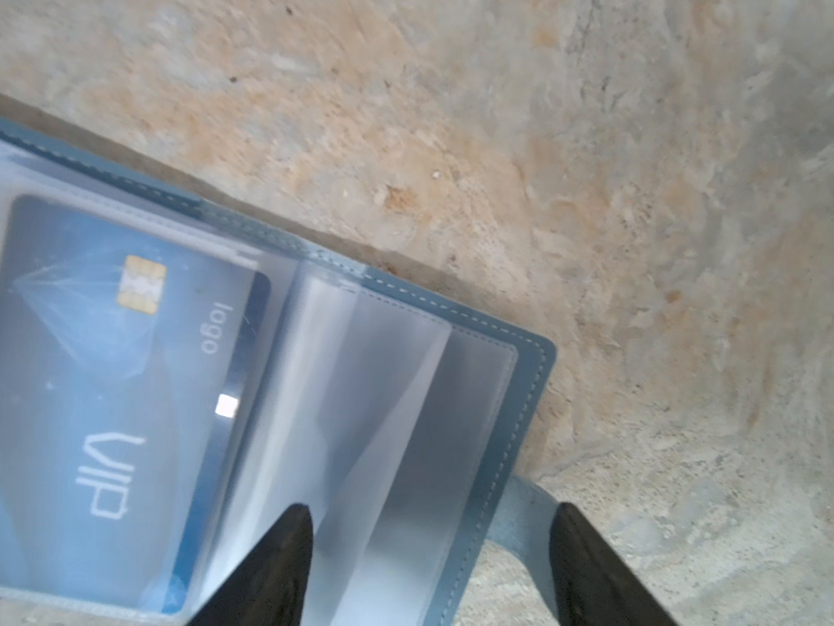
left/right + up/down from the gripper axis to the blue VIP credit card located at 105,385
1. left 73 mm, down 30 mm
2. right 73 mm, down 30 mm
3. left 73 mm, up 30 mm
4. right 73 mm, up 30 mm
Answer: 3
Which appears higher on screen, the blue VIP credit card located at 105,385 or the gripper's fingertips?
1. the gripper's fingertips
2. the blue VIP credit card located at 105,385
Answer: 2
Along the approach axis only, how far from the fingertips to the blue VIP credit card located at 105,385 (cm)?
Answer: 1.4 cm
